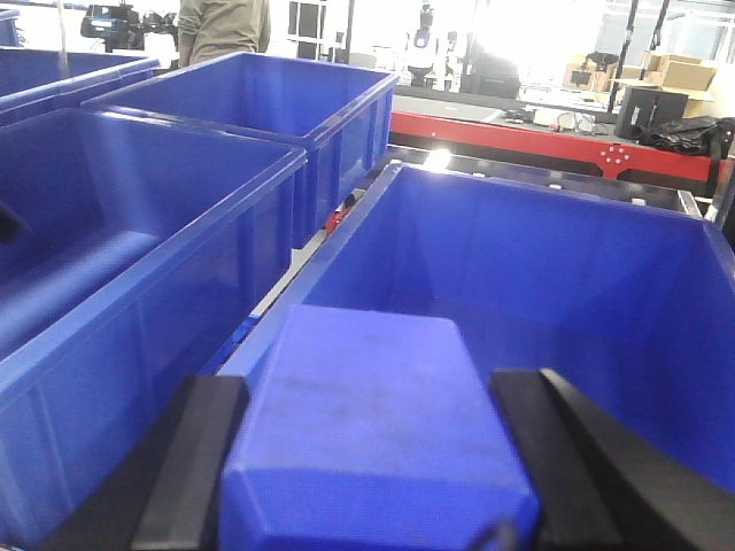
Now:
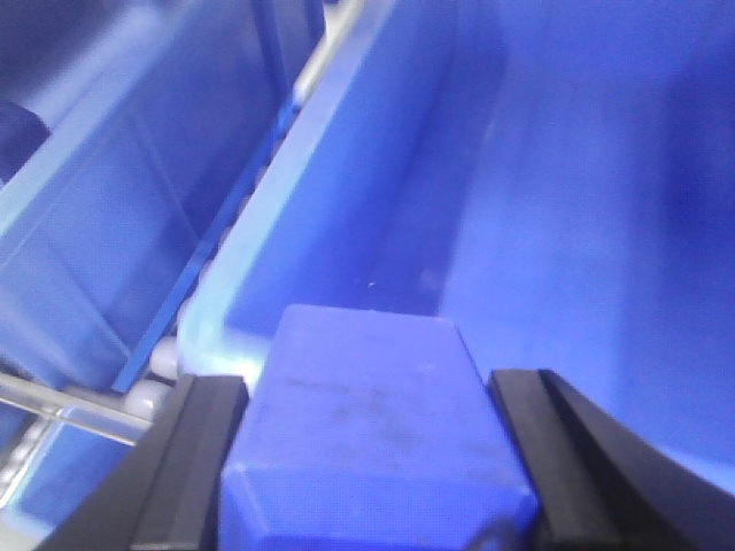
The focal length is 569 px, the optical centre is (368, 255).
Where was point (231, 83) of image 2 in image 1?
[210, 291]
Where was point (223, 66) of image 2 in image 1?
[207, 277]
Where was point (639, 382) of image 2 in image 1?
out of view
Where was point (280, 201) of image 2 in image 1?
[247, 367]
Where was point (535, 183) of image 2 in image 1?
hidden
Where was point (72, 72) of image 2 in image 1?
[66, 277]
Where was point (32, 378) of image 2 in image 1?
out of view
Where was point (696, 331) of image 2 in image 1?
hidden
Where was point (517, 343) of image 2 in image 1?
hidden
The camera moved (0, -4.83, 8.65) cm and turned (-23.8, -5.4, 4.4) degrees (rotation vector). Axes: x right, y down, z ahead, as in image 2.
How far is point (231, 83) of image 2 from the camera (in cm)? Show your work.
Match in image 1: (210, 291)
Lens distortion: small
Corrected for the turn = (210, 291) rotated by (23.8, 5.4, -4.4) degrees = (254, 59)
Disparity in y = 59 − 83 = -24 px
Pixels from centre = 59 − 255 = -196 px
Depth = (focal length × move down − pixels from centre × move ahead) ÷ disparity = (569 × (-4.83) − (-196) × 8.65) ÷ (-24) = (-2748.27 − (-1695.4)) ÷ (-24) = -1052.87 ÷ (-24) = 43.9 cm
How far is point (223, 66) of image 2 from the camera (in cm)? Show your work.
Match in image 1: (207, 277)
Lens distortion: small
Corrected for the turn = (207, 277) rotated by (23.8, 5.4, -4.4) degrees = (248, 44)
Disparity in x = 248 − 223 = 25 px
Pixels from centre = 248 − 368 = -120 px
Depth = (focal length × move right − pixels from centre × move ahead) ÷ disparity = (569 × 0 − (-120) × 8.65) ÷ 25 = (0 − (-1038)) ÷ 25 = 1038 ÷ 25 = 41.5 cm
